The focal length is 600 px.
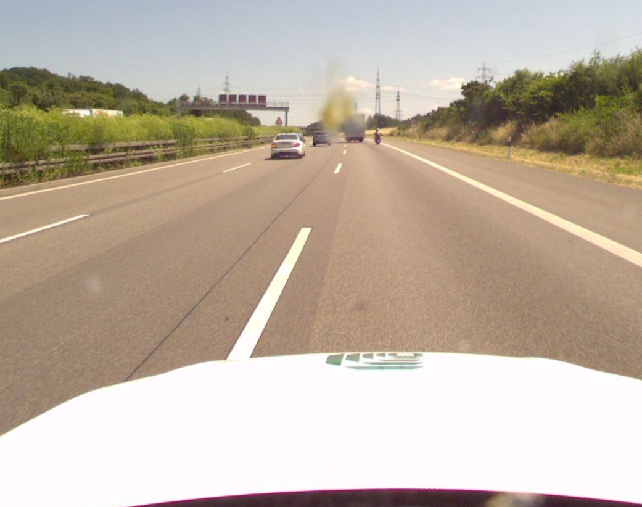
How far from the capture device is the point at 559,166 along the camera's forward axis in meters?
21.6

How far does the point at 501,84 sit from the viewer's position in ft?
158

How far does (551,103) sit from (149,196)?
28.2m

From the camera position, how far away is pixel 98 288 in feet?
20.8

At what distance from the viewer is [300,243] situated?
8329mm

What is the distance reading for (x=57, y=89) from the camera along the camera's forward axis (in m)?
73.0

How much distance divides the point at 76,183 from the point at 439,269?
17.1 m

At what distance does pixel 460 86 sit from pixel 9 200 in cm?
5227

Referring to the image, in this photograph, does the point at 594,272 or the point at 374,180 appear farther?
the point at 374,180

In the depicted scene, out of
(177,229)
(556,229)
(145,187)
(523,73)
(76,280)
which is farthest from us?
(523,73)

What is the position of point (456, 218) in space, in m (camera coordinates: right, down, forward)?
(2.34, -0.61, 10.17)

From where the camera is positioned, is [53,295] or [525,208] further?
[525,208]

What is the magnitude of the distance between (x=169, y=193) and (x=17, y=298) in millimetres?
10179

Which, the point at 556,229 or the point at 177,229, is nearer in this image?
the point at 556,229

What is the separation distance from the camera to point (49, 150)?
64.9 feet

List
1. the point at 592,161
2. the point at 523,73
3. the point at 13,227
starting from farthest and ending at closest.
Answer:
the point at 523,73, the point at 592,161, the point at 13,227

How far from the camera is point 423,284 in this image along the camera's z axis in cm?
606

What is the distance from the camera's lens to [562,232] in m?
8.47

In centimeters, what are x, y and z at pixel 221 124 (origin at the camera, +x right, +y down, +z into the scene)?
(-748, -974, 4510)

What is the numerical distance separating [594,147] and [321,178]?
13.4 meters

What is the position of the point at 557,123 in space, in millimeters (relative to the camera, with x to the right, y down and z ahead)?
(13421, -7132, 32209)

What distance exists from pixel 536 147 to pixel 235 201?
23.6m

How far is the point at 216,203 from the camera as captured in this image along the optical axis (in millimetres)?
13354
